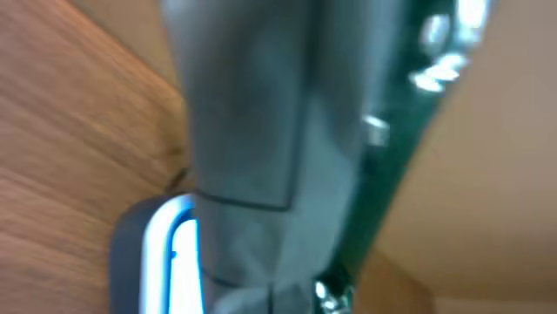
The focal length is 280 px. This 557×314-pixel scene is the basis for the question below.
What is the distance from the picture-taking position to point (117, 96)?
9.28 inches

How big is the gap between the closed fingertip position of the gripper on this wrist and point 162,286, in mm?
79

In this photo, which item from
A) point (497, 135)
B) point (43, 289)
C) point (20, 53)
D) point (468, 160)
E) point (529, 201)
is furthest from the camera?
point (529, 201)

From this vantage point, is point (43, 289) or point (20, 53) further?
point (20, 53)

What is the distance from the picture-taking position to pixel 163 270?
0.142 metres

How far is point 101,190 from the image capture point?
206mm

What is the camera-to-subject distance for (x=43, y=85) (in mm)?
197

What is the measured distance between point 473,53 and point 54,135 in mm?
296

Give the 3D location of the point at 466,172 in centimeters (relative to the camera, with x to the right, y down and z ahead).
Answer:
(20.0, 1.7, 29.3)

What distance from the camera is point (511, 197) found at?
0.313m

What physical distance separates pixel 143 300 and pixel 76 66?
18.5cm

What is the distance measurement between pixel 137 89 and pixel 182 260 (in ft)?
0.554

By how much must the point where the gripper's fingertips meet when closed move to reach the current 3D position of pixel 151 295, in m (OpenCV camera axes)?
(-0.061, 0.033, 0.043)

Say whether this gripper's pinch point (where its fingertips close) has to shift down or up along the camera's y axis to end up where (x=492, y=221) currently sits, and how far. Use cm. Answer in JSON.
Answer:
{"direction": "down", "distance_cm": 5.0}

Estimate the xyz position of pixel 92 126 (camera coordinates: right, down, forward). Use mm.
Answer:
(-140, -23, 214)

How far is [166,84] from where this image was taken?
27.5 centimetres

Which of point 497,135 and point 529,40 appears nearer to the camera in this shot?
point 529,40

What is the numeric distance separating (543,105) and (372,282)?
0.379m

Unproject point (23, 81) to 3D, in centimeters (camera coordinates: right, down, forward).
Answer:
(-17.1, -5.0, 18.9)

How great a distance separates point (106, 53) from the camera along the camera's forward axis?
0.239 meters

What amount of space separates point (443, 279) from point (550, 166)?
390 mm

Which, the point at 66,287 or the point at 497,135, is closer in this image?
the point at 66,287

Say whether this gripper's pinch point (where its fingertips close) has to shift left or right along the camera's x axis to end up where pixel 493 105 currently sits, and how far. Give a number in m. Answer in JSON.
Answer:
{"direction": "right", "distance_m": 0.174}

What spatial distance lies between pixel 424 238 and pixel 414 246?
1.51 inches

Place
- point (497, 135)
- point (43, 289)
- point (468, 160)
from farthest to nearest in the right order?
1. point (468, 160)
2. point (497, 135)
3. point (43, 289)

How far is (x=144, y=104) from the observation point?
25.2 centimetres

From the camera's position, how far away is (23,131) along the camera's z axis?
0.595ft
